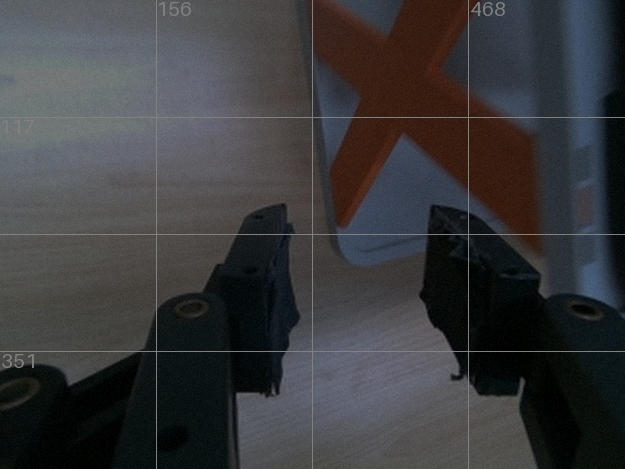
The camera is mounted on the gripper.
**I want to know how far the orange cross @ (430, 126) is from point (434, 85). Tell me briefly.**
Around 0.017 m, point to point.

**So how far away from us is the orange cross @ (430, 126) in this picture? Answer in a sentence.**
That's 0.183 m.

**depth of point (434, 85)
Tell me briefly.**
Around 0.176 m.

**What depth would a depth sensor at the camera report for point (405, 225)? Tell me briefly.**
About 0.300 m from the camera.

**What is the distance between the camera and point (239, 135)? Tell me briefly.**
Looks like 0.254 m.

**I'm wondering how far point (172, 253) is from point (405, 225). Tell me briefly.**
Approximately 0.157 m.

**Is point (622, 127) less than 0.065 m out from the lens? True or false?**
False.

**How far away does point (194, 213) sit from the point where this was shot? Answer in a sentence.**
The camera is 0.249 m from point (194, 213).

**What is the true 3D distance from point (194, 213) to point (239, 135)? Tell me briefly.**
~0.054 m

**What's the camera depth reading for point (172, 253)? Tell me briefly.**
Roughly 0.246 m from the viewpoint.

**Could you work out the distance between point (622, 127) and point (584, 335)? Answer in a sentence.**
It's about 0.100 m.

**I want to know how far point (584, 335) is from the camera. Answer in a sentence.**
The depth is 0.065 m.

